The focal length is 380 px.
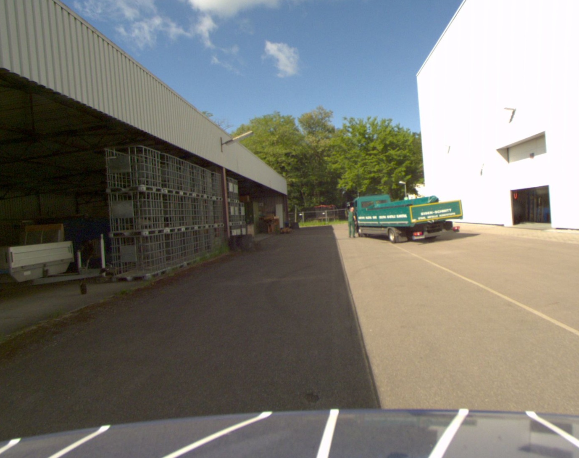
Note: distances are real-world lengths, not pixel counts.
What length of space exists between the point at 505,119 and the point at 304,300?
17302 millimetres

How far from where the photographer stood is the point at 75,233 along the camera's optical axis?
37.4 ft

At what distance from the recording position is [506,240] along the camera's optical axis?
14.7 meters

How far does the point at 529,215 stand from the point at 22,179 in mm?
29501

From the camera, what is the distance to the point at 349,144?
187ft

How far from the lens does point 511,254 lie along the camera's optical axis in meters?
11.3

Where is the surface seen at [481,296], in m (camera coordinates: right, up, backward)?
(3.64, -1.27, -6.81)

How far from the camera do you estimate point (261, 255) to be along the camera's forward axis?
1662 centimetres

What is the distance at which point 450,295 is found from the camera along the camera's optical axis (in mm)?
7151

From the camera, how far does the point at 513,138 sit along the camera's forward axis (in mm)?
18052

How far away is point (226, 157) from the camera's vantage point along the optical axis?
1828 cm

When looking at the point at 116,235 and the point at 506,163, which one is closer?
the point at 116,235

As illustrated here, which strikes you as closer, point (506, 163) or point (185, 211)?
point (185, 211)

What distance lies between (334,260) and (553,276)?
267 inches

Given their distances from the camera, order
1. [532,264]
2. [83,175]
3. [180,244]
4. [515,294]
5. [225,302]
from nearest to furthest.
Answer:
[515,294], [225,302], [532,264], [180,244], [83,175]

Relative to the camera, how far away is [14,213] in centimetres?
2526

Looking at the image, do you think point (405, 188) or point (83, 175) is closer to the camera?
point (83, 175)

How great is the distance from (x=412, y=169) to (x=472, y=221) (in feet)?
91.8

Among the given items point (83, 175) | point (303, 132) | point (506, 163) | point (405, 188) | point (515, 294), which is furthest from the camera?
point (303, 132)

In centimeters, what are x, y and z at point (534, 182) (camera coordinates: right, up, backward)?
(1230, 229, -1769)

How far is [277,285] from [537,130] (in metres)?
14.4

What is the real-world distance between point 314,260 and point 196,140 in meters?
6.09

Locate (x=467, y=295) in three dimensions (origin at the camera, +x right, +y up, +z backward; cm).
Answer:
(343, -128, -697)
